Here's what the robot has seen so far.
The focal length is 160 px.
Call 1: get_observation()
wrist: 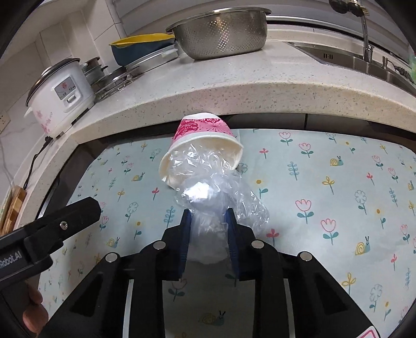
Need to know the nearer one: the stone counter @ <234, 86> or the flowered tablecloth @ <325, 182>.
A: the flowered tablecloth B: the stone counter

A

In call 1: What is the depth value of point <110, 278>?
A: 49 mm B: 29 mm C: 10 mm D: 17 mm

A

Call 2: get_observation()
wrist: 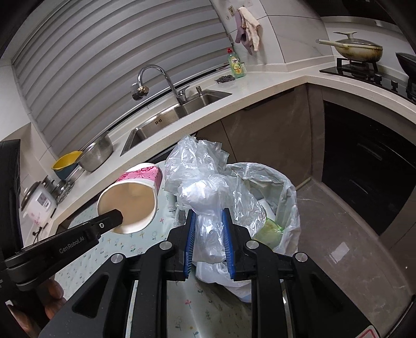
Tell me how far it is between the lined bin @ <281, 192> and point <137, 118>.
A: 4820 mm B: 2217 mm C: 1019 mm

C

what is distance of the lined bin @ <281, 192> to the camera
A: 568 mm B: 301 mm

B

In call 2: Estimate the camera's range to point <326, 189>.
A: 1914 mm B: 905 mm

B

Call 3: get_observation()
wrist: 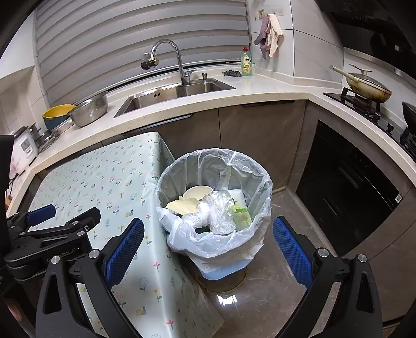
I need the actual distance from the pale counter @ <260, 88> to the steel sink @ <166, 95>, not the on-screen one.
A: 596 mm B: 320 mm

A

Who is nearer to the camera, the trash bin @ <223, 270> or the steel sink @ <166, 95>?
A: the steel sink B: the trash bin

B

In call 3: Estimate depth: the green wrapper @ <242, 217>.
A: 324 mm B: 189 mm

A

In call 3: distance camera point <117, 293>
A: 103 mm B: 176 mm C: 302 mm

B

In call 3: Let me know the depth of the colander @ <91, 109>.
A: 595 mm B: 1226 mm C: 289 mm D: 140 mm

A

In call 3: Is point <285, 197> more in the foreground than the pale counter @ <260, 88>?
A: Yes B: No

B

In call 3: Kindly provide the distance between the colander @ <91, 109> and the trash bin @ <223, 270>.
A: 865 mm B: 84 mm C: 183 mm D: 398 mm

A

